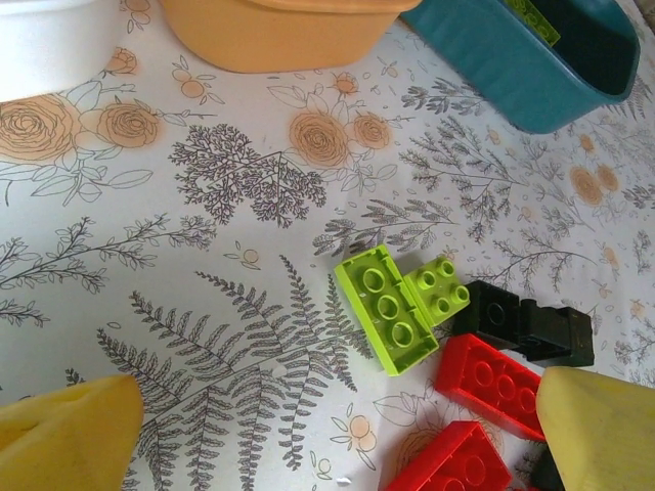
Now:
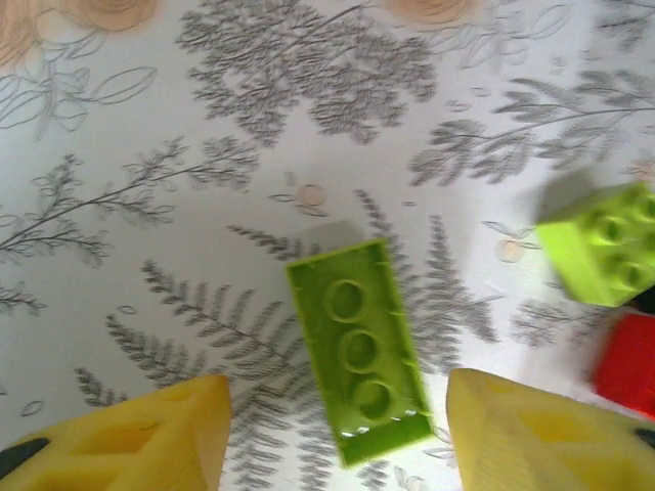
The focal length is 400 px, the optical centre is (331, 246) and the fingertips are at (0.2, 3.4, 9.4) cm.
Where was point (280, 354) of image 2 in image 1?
[226, 362]
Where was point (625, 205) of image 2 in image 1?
[435, 267]
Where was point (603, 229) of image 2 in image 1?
[424, 278]
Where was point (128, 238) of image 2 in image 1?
[121, 275]
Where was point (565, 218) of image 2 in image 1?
[405, 275]
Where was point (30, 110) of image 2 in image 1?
[61, 187]
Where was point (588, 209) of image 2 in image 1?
[416, 269]
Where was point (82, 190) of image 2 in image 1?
[91, 240]
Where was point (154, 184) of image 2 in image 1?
[143, 241]
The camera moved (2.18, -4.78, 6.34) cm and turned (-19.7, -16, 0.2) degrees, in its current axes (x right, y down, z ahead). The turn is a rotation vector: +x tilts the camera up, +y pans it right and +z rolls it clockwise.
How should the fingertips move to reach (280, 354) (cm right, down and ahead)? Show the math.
Match in image 1: (226, 362)
Lens distortion: small
Without the rotation = (226, 362) rotated by (19.7, 16, -0.2) degrees = (343, 219)
Disparity in y = 219 − 354 = -135 px
Pixels from centre = 219 − 246 = -27 px
Depth = (focal length × move down − pixels from centre × move ahead) / disparity = (400 × (-4.78) − (-27) × 6.34) / (-135) = (-1912 − (-171.18)) / (-135) = -1740.82 / (-135) = 12.9 cm
Right of the camera = (x − centre x) × depth / focal length = (280 − 331) × 12.9 / 400 = -1.6 cm
Down from the camera = (y − centre y) × depth / focal length = (354 − 246) × 12.9 / 400 = 3.5 cm
Offset = (right, down, depth) − fingertips = (-1.6, 3.5, 12.9) − (0.2, 3.4, 9.4) = (-1.8, 0.1, 3.5) cm
Would closing now pinch that exact spot? no
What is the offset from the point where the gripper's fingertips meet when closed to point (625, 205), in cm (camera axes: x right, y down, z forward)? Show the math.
Match in image 1: (435, 267)
Lens distortion: small
Without the rotation = (435, 267) rotated by (19.7, 16, -0.2) degrees = (577, 118)
Disparity in y = 118 − 205 = -87 px
Pixels from centre = 118 − 246 = -128 px
Depth = (focal length × move down − pixels from centre × move ahead) / disparity = (400 × (-4.78) − (-128) × 6.34) / (-87) = (-1912 − (-811.52)) / (-87) = -1100.48 / (-87) = 12.6 cm
Right of the camera = (x − centre x) × depth / focal length = (625 − 331) × 12.6 / 400 = 9.3 cm
Down from the camera = (y − centre y) × depth / focal length = (205 − 246) × 12.6 / 400 = -1.3 cm
Offset = (right, down, depth) − fingertips = (9.3, -1.3, 12.6) − (0.2, 3.4, 9.4) = (9.1, -4.7, 3.2) cm
Would closing now pinch that exact spot? no
